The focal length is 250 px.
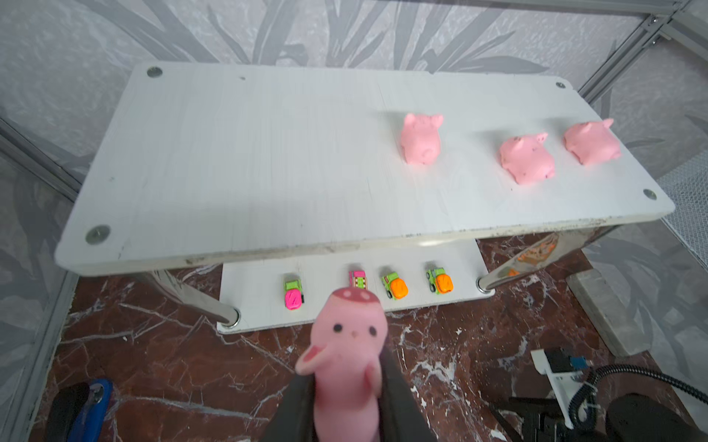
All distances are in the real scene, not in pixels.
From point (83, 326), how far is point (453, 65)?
0.824 metres

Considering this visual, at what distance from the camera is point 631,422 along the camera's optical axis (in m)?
0.262

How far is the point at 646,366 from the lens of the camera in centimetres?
51.1

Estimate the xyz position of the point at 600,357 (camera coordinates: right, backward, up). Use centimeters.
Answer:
(50.7, -50.9, -26.5)

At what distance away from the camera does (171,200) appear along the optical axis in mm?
175

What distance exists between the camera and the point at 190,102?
223 mm

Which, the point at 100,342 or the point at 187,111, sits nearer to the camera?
the point at 187,111

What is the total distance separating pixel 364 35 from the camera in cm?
42.9

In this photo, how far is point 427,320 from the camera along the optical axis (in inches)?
19.81

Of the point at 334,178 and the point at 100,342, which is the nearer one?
the point at 334,178

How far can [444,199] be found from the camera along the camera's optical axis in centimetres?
20.7

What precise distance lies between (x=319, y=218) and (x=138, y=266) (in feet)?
0.389

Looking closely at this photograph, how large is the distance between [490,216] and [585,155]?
135 millimetres

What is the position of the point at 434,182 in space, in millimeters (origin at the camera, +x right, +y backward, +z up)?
(71, -215, 30)

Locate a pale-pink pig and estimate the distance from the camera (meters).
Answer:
[346, 344], 0.072 meters

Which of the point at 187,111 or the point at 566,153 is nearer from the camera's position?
the point at 187,111

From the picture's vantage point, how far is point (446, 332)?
0.496 m

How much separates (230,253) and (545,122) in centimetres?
33.9

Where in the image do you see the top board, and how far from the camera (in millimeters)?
[250,160], 201 millimeters
